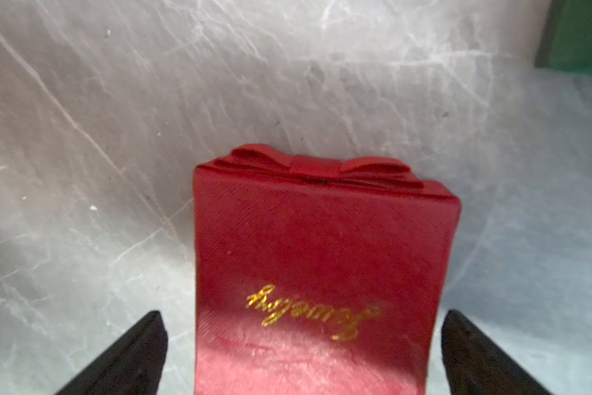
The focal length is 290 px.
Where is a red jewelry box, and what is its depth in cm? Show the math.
Position in the image: (324, 240)
Endpoints: (196, 274), (439, 301)
Size in pixels = sqrt((439 - 196)^2 + (301 - 274)^2) = 244 px
Physical size ≈ 8.0 cm
Distance from the camera = focal length * physical size / size in pixels = 290 * 8.0 / 244 = 9.5 cm
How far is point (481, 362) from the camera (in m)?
0.075
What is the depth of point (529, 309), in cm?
10.7
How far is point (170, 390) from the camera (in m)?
0.140
